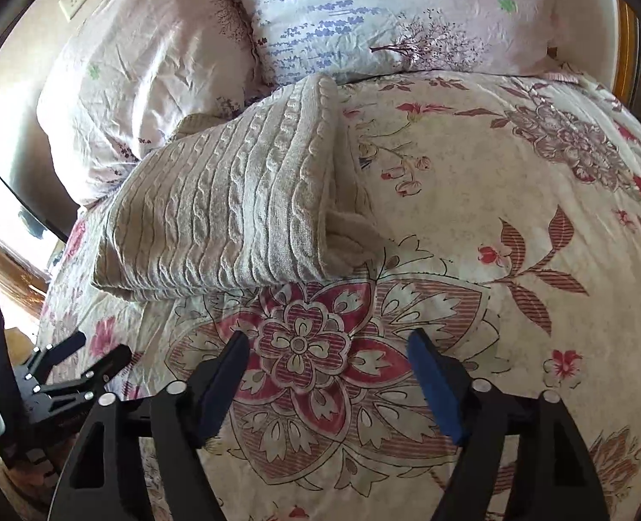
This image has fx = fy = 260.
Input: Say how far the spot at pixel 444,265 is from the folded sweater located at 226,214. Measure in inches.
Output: 5.0 in
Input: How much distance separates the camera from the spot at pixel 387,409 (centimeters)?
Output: 10.7 cm
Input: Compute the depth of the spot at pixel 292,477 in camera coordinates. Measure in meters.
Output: 0.100 m
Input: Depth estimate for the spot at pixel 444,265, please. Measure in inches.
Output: 5.2 in
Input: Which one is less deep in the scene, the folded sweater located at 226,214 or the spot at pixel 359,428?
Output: The spot at pixel 359,428
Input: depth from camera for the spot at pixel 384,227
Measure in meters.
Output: 0.158 m
